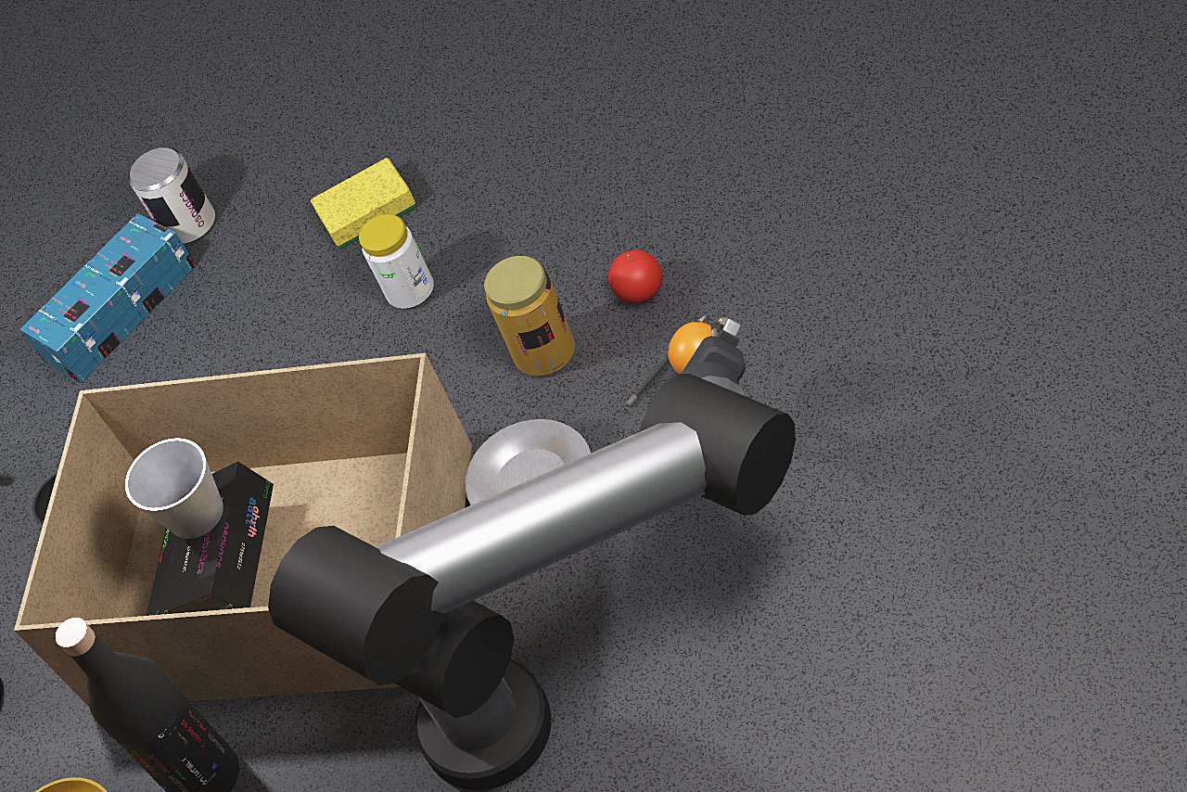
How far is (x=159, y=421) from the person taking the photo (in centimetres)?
204.2

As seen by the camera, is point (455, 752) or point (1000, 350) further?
point (1000, 350)

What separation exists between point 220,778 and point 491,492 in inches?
16.35

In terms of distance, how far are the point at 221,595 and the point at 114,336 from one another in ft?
1.66

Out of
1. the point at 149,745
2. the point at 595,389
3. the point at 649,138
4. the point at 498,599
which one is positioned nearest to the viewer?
the point at 149,745

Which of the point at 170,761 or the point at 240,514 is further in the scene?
the point at 240,514

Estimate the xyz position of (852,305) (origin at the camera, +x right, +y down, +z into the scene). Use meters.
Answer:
(0.290, -0.101, 2.044)

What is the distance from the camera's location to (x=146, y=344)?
7.457ft

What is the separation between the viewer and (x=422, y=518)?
1859mm

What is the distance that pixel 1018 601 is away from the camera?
1.78 meters

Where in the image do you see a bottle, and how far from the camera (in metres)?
(150, 716), 1.719 metres

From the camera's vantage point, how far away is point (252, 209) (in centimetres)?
237.4

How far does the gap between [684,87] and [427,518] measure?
0.74m

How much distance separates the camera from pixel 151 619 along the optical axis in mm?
1800

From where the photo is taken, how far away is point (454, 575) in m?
1.57

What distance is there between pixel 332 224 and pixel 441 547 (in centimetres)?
80.4

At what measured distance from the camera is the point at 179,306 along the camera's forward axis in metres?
2.30

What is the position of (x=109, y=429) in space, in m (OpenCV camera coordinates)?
(-0.544, 0.038, 2.059)
